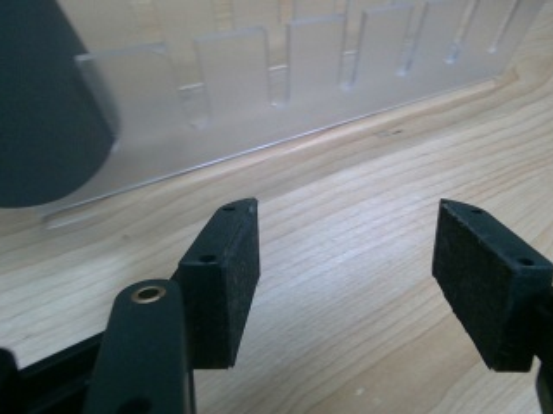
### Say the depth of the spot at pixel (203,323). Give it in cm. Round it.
8 cm

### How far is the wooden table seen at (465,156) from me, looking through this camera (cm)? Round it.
21 cm

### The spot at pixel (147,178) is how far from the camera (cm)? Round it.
18 cm

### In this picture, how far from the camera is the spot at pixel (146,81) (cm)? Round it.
14 cm

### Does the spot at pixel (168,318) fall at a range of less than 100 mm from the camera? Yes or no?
yes

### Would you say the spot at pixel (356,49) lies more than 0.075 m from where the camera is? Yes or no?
yes

